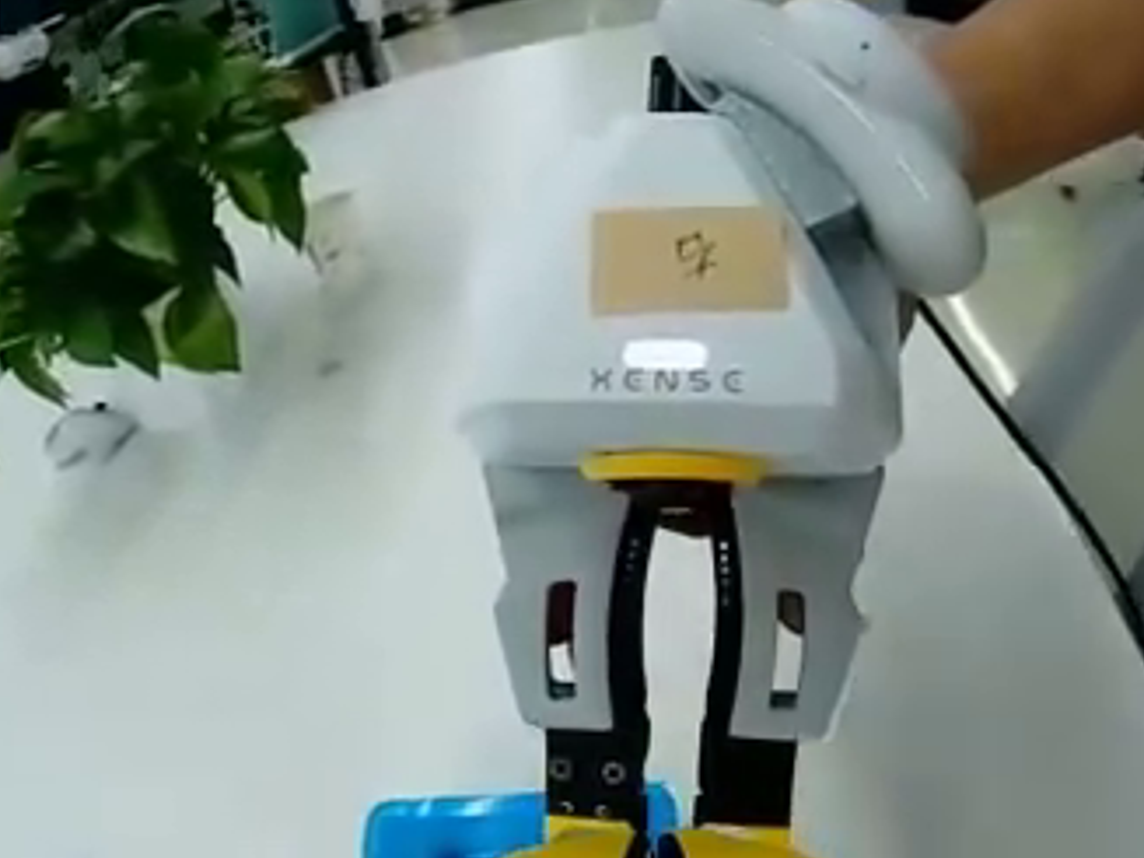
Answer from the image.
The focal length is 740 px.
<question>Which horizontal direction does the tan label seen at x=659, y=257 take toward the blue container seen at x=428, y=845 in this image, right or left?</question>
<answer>left</answer>
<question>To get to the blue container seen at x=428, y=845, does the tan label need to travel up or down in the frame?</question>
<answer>down</answer>
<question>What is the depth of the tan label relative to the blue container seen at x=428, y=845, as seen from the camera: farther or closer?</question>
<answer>closer</answer>
